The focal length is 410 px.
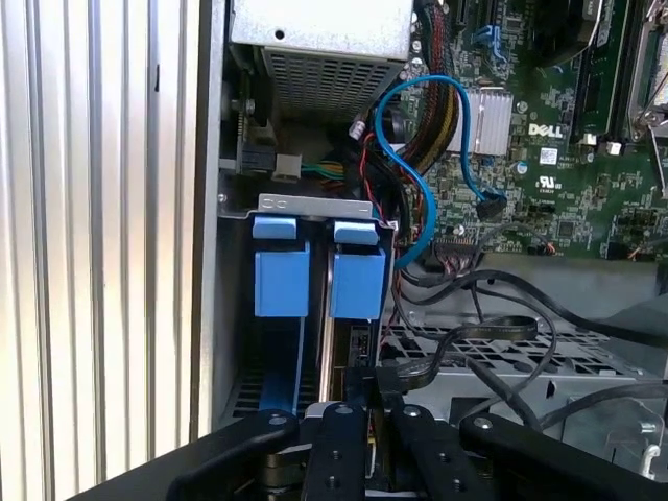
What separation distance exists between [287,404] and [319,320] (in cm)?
7.1

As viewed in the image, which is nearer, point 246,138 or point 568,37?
point 246,138

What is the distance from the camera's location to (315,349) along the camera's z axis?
18.2cm

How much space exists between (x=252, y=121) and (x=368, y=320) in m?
0.099

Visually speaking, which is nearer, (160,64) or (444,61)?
(444,61)

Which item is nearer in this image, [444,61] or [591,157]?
[444,61]

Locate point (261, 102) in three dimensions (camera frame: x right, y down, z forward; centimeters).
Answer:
(-3.2, -6.6, 17.9)

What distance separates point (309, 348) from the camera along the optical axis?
0.207m

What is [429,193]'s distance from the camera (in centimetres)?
20.0

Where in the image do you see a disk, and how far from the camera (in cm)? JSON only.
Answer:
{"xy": [356, 314], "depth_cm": 16.7}

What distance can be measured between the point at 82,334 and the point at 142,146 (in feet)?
0.500

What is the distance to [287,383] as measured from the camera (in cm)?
23.8

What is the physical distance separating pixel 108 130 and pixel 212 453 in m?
0.278

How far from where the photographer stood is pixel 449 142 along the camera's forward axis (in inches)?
9.21

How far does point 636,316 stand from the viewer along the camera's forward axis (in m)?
0.266

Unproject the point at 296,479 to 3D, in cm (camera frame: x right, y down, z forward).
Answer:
(-1.0, 5.7, 10.4)

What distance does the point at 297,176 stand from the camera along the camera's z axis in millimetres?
210

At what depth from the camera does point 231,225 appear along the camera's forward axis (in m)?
0.163

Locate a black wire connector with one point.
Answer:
(412,380)
